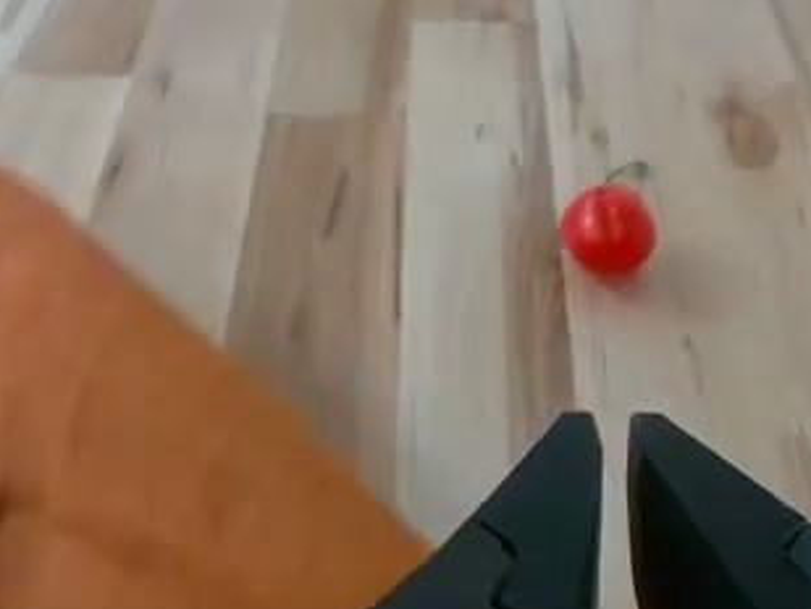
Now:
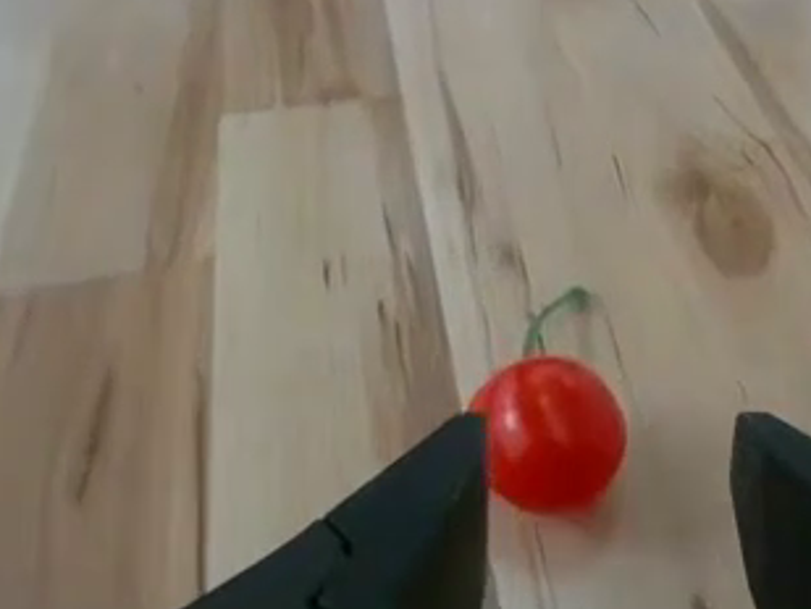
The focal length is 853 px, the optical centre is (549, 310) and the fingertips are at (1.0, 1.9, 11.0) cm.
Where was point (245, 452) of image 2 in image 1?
[425, 229]
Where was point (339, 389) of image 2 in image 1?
[483, 201]
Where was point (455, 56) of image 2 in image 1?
out of view
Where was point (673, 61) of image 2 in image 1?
[733, 22]
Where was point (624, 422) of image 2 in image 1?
[657, 234]
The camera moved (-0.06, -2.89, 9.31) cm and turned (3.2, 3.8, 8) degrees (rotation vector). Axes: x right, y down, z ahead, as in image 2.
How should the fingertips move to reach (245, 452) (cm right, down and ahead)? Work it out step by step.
In image 1: (425, 229)
Lens distortion: small
With the camera's turn undone = (425, 229) rotated by (-3.2, -3.8, -8) degrees = (360, 298)
Shift in y = 298 - 452 = -154 px
Pixels from centre = 298 - 310 = -12 px
Depth = (focal length · move down - pixels from centre · move ahead) / shift = (853 · (-2.89) - (-12) · 9.31) / (-154) = (-2465.17 - (-111.72)) / (-154) = -2353.45 / (-154) = 15.3 cm
Right of the camera = (x - centre x) · depth / focal length = (245 - 549) · 15.3 / 853 = -5.5 cm
Down from the camera = (y - centre y) · depth / focal length = (452 - 310) · 15.3 / 853 = 2.5 cm
From the fingertips = (right, down, depth) - fingertips = (-5.5, 2.5, 15.3) - (1.0, 1.9, 11.0) = (-6.5, 0.6, 4.3) cm
Between the fingers? no
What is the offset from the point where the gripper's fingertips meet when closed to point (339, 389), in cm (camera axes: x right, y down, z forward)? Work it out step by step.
In image 1: (483, 201)
Lens distortion: small
With the camera's turn undone = (483, 201) rotated by (-3.2, -3.8, -8) degrees = (415, 263)
Shift in y = 263 - 389 = -126 px
Pixels from centre = 263 - 310 = -47 px
Depth = (focal length · move down - pixels from centre · move ahead) / shift = (853 · (-2.89) - (-47) · 9.31) / (-126) = (-2465.17 - (-437.57)) / (-126) = -2027.6 / (-126) = 16.1 cm
Right of the camera = (x - centre x) · depth / focal length = (339 - 549) · 16.1 / 853 = -4.0 cm
Down from the camera = (y - centre y) · depth / focal length = (389 - 310) · 16.1 / 853 = 1.5 cm
From the fingertips = (right, down, depth) - fingertips = (-4.0, 1.5, 16.1) - (1.0, 1.9, 11.0) = (-5.0, -0.4, 5.1) cm
Between the fingers? no
